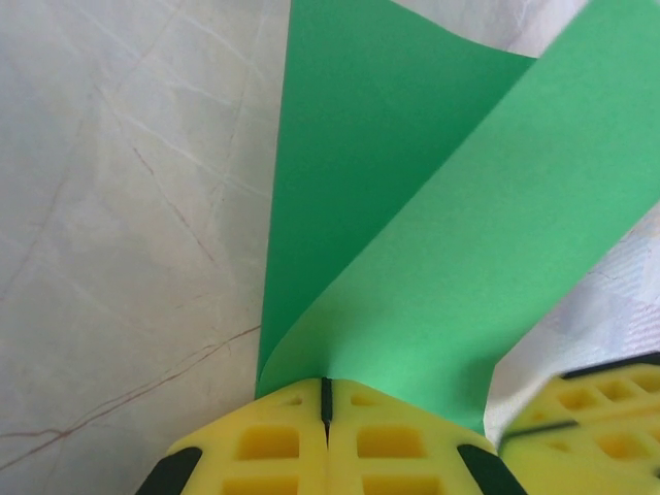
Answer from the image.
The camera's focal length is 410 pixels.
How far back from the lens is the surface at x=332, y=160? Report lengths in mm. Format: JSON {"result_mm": 81}
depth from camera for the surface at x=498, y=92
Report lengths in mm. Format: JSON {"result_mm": 111}
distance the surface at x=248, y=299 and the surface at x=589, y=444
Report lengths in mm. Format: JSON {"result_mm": 100}
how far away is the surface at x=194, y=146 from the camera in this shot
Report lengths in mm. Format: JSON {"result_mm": 64}
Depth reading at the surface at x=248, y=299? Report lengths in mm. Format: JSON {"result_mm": 77}
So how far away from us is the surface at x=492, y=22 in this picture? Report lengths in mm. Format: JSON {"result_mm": 104}
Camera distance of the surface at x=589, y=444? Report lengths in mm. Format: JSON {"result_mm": 107}
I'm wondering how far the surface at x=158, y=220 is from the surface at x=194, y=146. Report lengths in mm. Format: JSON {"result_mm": 13}
